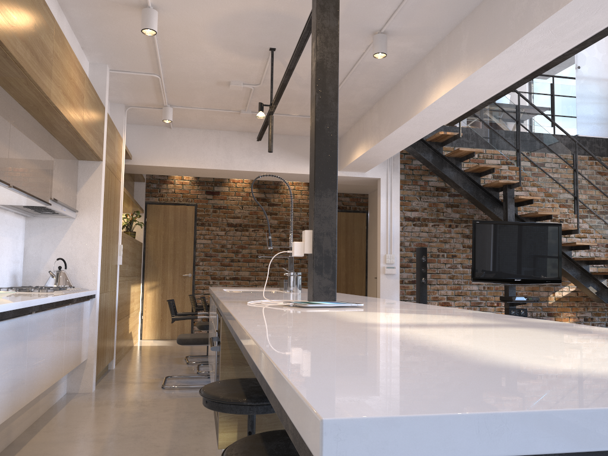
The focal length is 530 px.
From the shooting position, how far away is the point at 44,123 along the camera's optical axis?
3461 mm

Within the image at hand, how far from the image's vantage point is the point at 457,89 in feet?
12.9

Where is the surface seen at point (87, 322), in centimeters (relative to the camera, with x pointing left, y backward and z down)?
(182, -443, 73)

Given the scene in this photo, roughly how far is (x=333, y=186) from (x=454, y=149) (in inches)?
224

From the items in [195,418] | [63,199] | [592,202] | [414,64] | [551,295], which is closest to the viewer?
[195,418]

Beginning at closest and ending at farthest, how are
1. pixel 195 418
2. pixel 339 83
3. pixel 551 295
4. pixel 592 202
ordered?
pixel 195 418, pixel 339 83, pixel 592 202, pixel 551 295

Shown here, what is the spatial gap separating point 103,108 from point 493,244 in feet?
15.0

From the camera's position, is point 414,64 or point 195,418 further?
point 414,64

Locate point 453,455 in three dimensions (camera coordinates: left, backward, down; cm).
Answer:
(-12, -41, 17)

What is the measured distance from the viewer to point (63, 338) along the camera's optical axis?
3.66 meters

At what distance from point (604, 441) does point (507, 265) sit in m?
6.36

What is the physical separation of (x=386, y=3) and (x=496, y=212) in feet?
13.5

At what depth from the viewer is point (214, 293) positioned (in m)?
3.10

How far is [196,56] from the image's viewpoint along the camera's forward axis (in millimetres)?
4491

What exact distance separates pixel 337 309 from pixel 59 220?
357cm

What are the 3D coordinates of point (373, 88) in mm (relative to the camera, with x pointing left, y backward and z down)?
(-682, -5192, -1453)

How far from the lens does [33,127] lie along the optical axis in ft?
10.9

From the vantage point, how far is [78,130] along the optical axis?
12.0 feet

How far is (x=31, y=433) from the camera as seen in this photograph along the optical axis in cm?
331

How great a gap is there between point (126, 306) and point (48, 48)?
410cm

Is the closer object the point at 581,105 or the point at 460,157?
the point at 460,157

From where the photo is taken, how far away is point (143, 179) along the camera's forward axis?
26.2ft
